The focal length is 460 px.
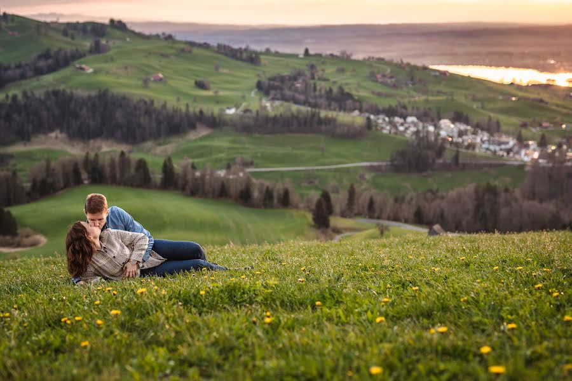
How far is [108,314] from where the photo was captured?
7473 mm

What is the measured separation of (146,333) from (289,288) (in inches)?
108

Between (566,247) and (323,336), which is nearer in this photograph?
(323,336)

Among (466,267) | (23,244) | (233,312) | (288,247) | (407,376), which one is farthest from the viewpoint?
(23,244)

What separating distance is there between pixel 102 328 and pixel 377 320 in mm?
4119

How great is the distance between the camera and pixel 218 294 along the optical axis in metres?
8.08

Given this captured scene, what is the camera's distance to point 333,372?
214 inches

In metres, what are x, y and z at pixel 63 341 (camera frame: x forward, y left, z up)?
(6.68, 3.23, -2.20)

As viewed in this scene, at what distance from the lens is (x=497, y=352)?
551 cm

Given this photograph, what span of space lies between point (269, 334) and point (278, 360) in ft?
3.06

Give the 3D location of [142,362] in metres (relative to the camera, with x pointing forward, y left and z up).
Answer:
(5.71, 1.79, -2.15)

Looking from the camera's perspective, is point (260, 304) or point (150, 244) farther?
point (150, 244)

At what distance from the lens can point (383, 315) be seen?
7.11 m

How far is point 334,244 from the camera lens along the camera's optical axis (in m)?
18.3

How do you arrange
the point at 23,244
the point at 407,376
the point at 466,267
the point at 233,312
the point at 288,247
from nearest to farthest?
the point at 407,376
the point at 233,312
the point at 466,267
the point at 288,247
the point at 23,244

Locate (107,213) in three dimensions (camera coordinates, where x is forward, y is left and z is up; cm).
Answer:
(1020, 398, -52)

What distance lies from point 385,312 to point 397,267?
3.43 m

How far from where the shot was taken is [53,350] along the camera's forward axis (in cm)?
647

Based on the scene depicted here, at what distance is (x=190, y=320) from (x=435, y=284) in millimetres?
4372

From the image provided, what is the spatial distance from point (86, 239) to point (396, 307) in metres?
6.50

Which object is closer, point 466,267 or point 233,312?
point 233,312

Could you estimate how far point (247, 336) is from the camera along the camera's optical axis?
252 inches

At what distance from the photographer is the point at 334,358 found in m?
5.66
